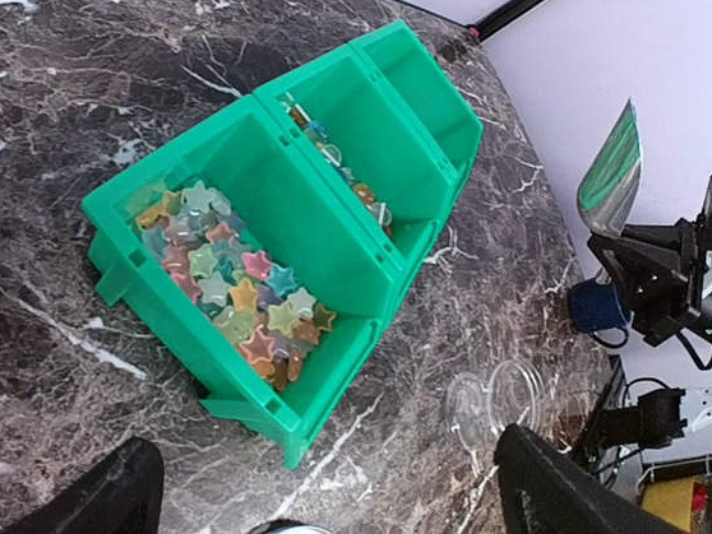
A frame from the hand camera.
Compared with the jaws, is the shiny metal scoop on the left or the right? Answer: Hmm, right.
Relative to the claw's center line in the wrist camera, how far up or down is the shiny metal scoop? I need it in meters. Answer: Move 0.005 m up.
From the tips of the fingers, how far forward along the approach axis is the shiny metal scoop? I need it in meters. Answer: 0.195 m from the fingertips.
